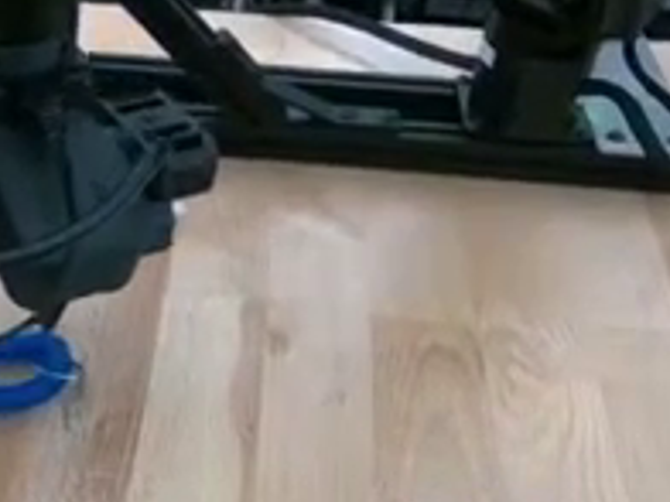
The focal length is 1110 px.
What is the distance between point (350, 384) and point (63, 295), measured point to point? Use cm.
=> 15.3 centimeters.
Not the pixel distance, the real one: how far is point (52, 455) from point (637, 315)? Use cm.
=> 27.6 centimeters.
How far back from the lens is point (52, 455)? Use cm.
=> 42.0 centimeters.
Report the depth value at point (350, 384). Use cm.
=> 48.2 centimeters.
